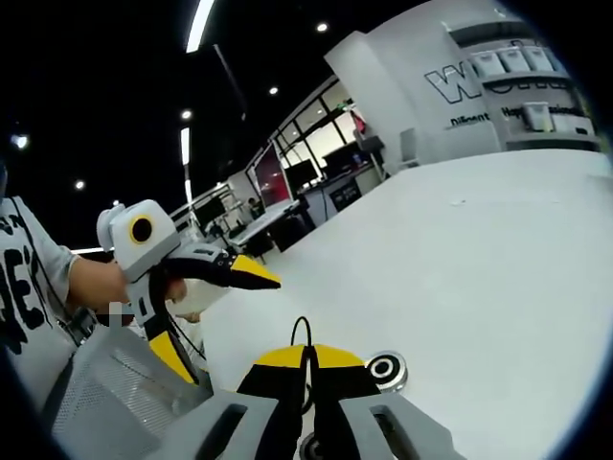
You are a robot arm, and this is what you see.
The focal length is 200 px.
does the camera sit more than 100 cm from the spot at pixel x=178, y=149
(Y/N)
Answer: Y
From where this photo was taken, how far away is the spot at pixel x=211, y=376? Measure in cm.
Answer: 24.6 cm
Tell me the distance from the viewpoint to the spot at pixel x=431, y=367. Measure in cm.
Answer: 13.3 cm
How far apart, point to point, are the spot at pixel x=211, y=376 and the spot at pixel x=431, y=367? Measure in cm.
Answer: 30.4 cm
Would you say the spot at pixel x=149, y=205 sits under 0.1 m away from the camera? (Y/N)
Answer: N
